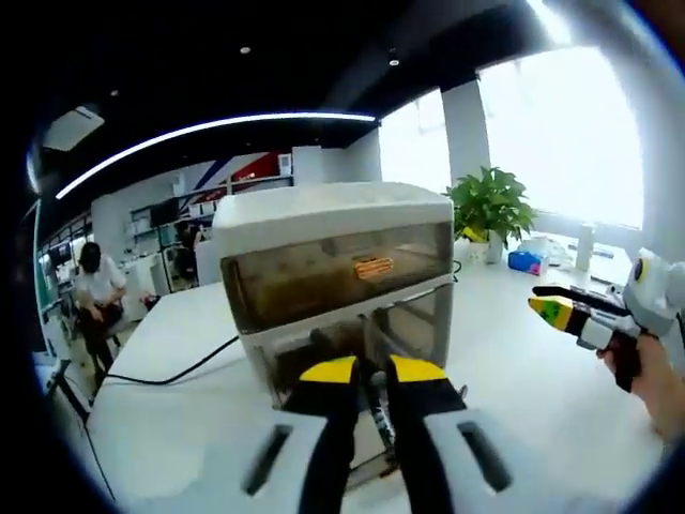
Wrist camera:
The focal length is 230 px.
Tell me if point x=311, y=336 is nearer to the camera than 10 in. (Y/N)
Y
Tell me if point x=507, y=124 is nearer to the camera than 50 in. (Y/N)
N
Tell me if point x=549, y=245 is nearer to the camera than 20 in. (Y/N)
N
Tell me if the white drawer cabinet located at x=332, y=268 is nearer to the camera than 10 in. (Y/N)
Y
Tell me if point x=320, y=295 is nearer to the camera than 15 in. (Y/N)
Y
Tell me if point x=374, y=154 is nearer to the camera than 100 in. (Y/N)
N
